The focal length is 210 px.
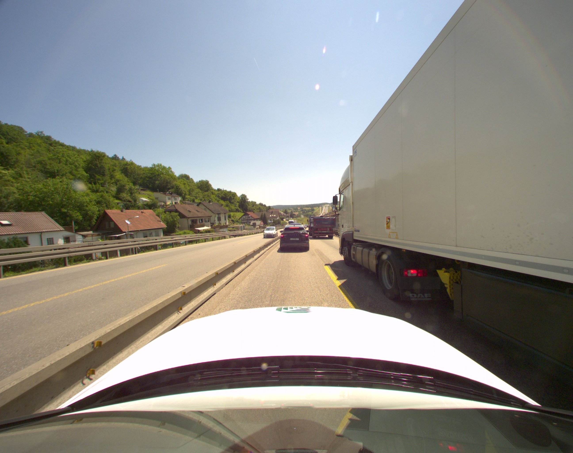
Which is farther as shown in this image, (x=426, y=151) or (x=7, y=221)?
(x=7, y=221)

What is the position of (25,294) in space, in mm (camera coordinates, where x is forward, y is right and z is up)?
(5127, -6330, -1632)

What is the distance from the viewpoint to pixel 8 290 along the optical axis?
5439mm

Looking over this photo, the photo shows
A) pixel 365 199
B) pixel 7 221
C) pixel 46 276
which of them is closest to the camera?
pixel 365 199

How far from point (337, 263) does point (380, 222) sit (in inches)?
174

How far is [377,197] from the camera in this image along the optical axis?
4758mm

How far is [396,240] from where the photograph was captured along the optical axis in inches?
154

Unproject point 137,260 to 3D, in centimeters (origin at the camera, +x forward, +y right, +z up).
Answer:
(1027, -734, -166)

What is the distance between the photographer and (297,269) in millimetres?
7536

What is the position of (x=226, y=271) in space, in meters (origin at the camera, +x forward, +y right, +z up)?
(6.00, -1.80, -1.28)

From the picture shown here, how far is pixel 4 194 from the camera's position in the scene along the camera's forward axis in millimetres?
37384

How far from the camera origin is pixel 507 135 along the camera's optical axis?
1901 mm

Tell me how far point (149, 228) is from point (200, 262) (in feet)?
156

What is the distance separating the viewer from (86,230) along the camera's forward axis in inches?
1767

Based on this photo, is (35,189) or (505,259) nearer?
(505,259)

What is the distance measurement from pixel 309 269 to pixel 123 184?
97.0 meters

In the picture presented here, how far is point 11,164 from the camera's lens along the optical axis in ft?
179

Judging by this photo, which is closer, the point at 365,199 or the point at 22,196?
the point at 365,199

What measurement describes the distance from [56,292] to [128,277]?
1.62 metres

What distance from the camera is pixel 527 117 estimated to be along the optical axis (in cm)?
175

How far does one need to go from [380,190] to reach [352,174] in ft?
8.21

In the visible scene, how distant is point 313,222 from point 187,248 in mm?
13978

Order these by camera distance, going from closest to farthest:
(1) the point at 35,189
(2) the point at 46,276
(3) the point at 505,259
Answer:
(3) the point at 505,259 → (2) the point at 46,276 → (1) the point at 35,189
